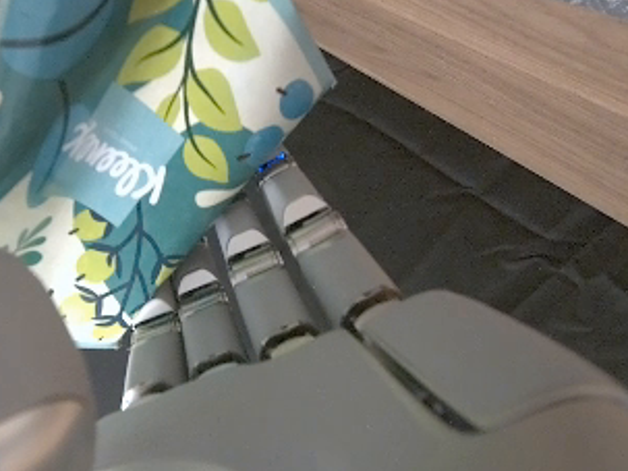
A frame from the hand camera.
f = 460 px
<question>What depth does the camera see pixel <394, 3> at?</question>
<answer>18.9 inches</answer>
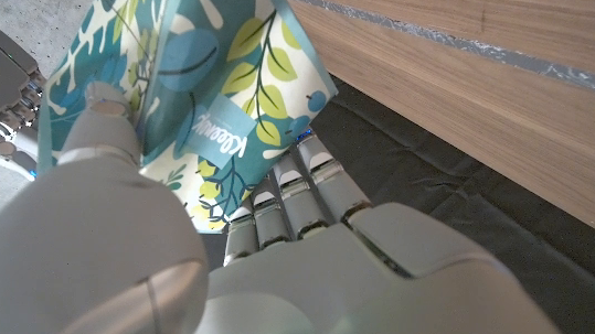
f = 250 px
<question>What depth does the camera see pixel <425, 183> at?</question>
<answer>20.5 inches</answer>
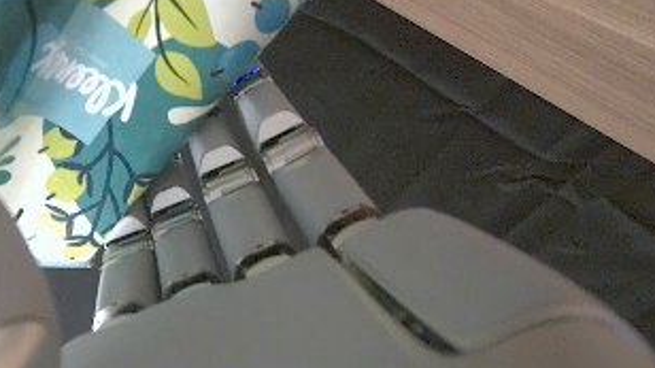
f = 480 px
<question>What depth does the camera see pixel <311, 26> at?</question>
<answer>27.8 inches</answer>
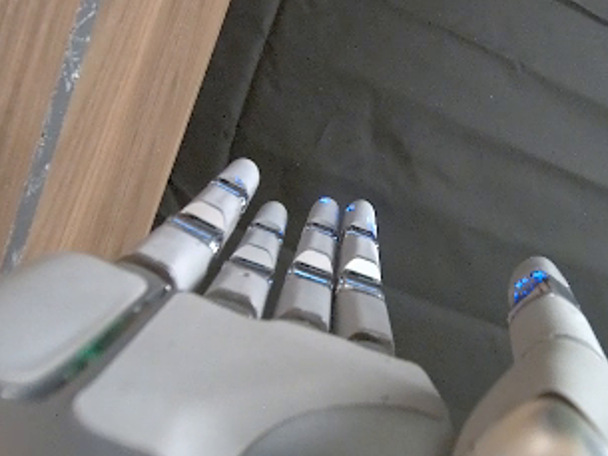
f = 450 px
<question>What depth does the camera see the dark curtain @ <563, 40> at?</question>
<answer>19.2 inches</answer>
